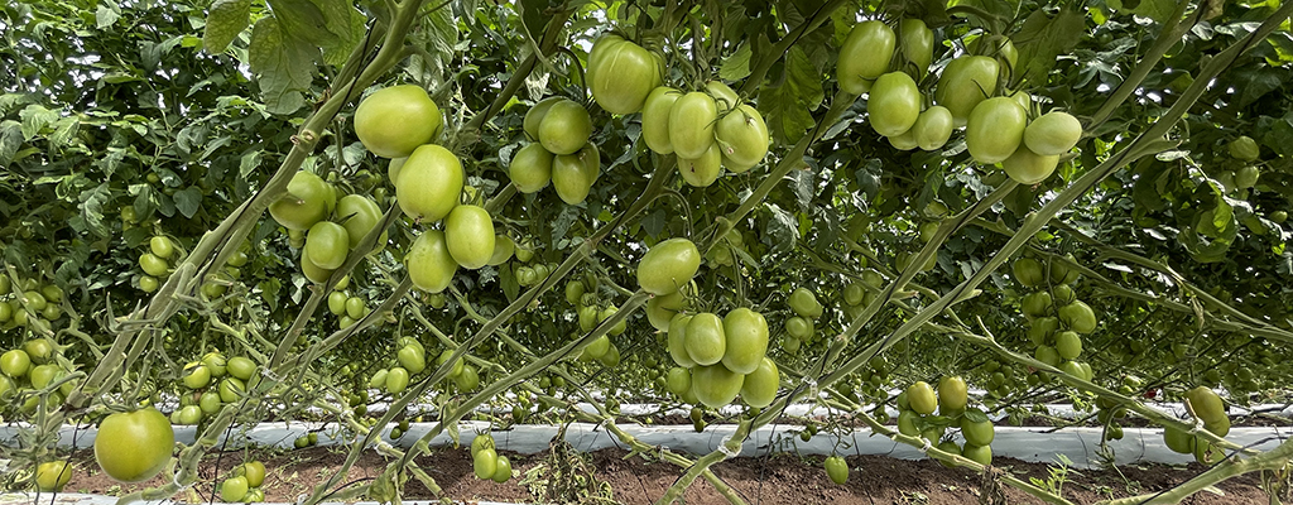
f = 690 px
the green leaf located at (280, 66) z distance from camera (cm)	67.0
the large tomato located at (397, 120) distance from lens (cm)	57.9
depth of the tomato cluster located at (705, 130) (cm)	54.6
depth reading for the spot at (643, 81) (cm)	58.0
